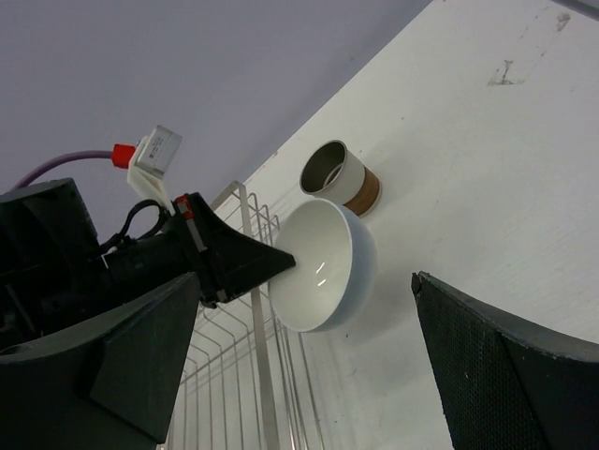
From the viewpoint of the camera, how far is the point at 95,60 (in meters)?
0.600

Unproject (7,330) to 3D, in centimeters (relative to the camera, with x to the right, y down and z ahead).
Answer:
(-19.2, 6.4, 23.3)

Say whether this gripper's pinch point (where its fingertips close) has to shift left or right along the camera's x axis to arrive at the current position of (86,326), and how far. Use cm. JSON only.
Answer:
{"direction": "left", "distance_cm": 5.4}

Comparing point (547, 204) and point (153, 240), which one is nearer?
point (153, 240)

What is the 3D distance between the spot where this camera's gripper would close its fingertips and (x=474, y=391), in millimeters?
74

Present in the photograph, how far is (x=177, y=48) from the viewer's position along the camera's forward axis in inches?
23.96

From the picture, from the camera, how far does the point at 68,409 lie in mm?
71

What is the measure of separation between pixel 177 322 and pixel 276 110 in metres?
0.648

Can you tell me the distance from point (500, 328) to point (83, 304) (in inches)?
10.70

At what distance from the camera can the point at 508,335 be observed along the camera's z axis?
0.273ft

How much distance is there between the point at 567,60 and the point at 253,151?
21.68 inches

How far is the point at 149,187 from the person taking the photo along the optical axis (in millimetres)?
295

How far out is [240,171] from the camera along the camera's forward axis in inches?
31.54

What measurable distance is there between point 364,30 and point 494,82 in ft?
0.983

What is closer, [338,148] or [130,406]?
[130,406]

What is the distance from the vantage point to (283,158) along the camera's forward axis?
2.332 ft

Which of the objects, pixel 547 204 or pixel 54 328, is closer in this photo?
pixel 54 328

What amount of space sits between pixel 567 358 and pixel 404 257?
1.164 feet

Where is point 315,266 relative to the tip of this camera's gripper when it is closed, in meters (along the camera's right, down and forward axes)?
(0.010, 0.017, 0.212)

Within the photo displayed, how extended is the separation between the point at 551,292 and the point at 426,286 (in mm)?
222

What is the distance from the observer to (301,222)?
355mm

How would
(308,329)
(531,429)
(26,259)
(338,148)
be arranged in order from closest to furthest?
(531,429) → (26,259) → (308,329) → (338,148)

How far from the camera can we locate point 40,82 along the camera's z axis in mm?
610

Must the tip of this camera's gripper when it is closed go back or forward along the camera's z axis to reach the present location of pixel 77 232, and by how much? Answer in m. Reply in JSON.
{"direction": "forward", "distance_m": 0.105}

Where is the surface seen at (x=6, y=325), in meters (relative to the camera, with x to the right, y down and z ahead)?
(-0.194, 0.061, 0.234)

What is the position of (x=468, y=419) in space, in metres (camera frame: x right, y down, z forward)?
(0.044, 0.052, 0.100)

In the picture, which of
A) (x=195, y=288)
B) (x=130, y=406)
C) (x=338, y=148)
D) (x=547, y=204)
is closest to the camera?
(x=130, y=406)
